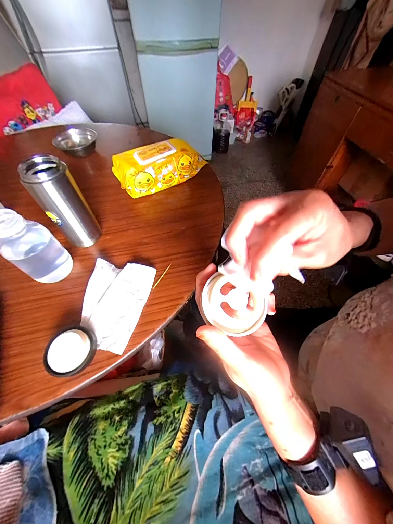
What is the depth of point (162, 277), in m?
0.361
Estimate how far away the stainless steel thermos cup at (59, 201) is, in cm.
36.1
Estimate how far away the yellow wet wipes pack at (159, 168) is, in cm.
50.9
